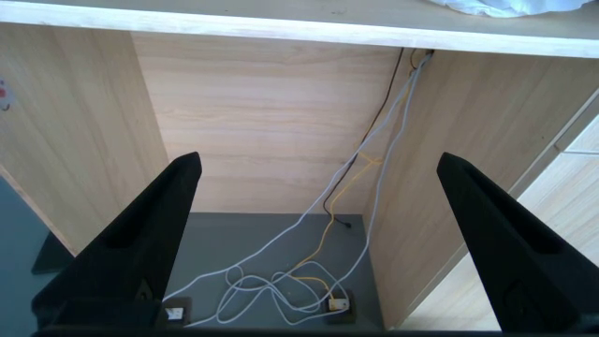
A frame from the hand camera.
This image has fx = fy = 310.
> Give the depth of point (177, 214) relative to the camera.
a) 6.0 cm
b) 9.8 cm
b) 9.8 cm
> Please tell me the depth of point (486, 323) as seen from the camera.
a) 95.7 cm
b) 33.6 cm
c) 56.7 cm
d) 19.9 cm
a) 95.7 cm
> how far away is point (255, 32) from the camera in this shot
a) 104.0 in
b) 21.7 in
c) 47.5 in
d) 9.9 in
d) 9.9 in
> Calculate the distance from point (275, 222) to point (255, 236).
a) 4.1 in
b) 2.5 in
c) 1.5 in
a) 4.1 in
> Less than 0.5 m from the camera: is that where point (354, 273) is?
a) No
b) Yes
a) No
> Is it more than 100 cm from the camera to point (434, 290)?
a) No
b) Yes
a) No
